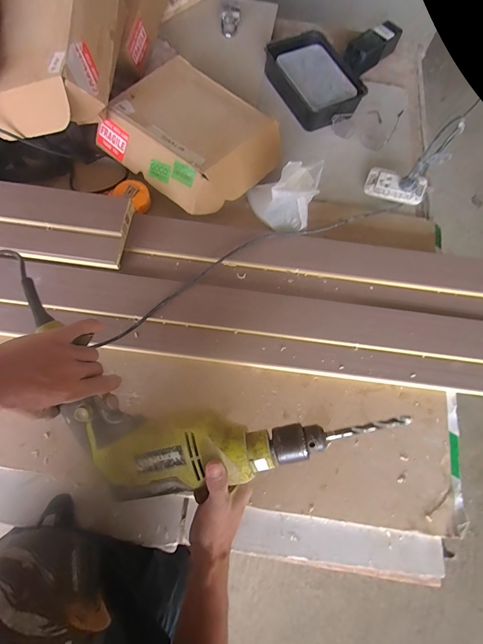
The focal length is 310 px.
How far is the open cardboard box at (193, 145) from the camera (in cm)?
59.0
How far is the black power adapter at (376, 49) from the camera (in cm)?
77.8
